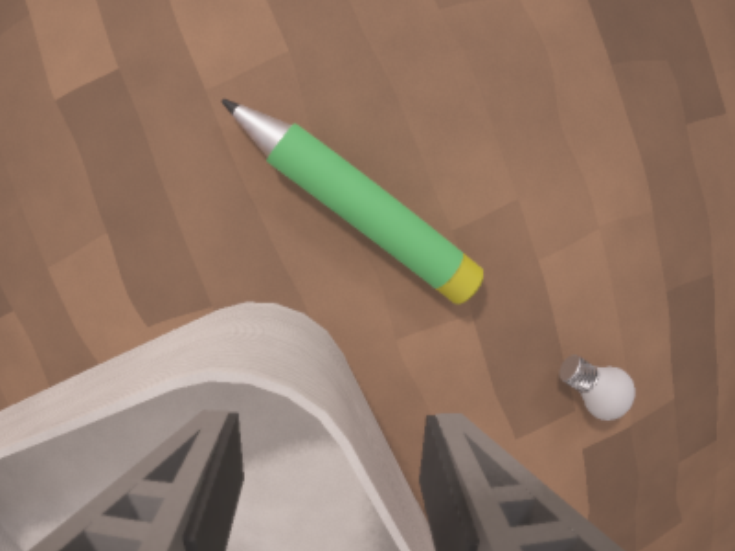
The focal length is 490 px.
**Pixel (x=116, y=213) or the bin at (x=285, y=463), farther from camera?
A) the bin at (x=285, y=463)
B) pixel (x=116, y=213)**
A

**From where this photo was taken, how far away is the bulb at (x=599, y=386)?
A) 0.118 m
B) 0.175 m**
B

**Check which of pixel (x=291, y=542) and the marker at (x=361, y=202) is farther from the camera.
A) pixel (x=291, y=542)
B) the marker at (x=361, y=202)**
A

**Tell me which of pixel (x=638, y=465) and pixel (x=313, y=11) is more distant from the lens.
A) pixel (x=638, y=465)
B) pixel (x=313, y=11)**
A

